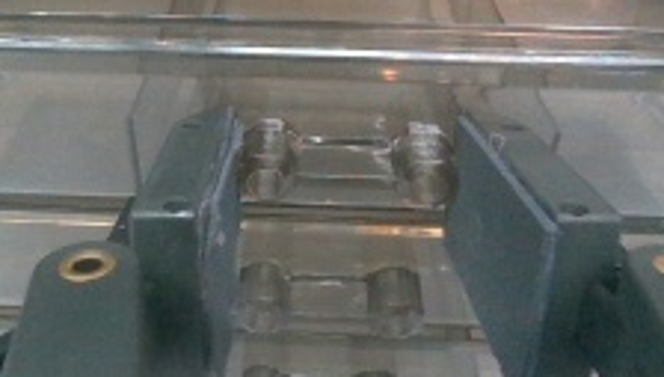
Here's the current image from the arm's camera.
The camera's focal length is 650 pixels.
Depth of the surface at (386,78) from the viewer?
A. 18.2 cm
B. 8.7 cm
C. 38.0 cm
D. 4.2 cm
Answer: B
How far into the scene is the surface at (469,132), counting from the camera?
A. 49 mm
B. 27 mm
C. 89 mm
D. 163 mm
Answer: C
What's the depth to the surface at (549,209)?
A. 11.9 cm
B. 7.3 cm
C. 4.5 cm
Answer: B
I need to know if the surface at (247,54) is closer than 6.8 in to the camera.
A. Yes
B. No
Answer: A
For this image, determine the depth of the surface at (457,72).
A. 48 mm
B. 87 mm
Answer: B
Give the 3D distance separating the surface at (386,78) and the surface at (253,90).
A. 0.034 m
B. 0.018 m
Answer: B
